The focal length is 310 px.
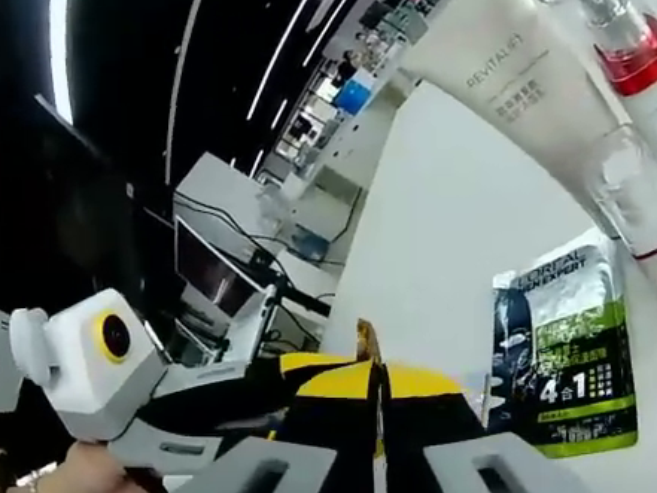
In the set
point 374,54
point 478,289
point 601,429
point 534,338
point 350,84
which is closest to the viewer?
point 601,429

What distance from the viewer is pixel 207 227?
4.435m

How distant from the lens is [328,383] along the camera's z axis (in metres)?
0.092

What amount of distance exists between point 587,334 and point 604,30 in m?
0.172

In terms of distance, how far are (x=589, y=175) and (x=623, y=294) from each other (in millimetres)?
117

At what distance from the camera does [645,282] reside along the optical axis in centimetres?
11.3

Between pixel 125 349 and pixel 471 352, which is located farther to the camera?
pixel 471 352

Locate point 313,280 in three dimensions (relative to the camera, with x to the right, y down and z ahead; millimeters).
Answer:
(-109, 244, 2242)

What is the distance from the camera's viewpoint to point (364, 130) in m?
2.598

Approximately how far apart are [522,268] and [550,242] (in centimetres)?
3.4

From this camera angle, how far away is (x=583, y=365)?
5.28 inches

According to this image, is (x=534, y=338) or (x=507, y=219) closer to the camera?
(x=534, y=338)

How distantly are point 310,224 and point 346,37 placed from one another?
3653 mm

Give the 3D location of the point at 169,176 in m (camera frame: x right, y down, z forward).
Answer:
(-2.361, -0.957, 4.089)

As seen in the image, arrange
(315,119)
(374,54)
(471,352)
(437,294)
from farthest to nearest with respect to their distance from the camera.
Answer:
1. (315,119)
2. (374,54)
3. (437,294)
4. (471,352)

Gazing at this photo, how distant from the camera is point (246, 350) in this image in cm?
59.2

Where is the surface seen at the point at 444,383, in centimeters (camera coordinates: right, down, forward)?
(3.3, 4.1, 8.2)

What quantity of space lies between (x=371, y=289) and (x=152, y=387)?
40.4 centimetres

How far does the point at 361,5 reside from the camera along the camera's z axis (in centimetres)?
435.6

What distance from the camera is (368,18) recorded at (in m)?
4.186

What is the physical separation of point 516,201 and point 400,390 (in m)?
0.270

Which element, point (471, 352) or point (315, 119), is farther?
point (315, 119)

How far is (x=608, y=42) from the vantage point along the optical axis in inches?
2.30
